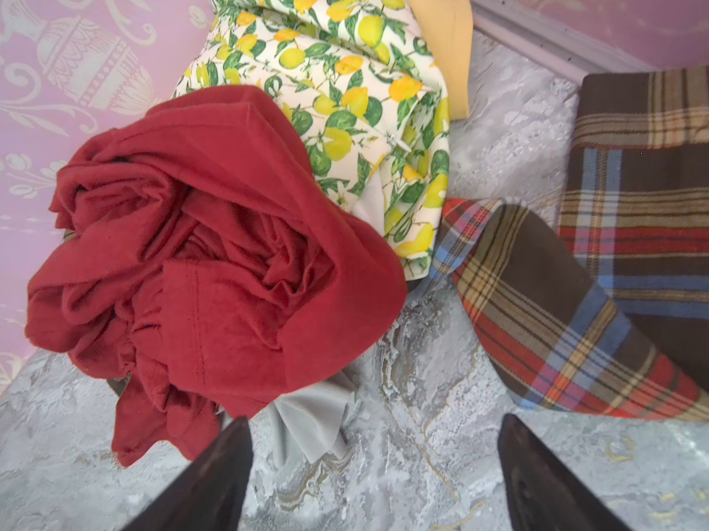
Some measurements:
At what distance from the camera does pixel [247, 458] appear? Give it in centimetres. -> ~9.7 cm
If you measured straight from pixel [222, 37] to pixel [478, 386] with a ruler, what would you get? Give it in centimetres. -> ~35.4 cm
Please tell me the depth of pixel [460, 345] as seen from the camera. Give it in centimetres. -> ~21.5 cm
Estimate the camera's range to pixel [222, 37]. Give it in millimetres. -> ~293 mm
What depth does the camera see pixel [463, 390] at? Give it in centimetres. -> ~20.9 cm
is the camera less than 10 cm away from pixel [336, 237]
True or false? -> false
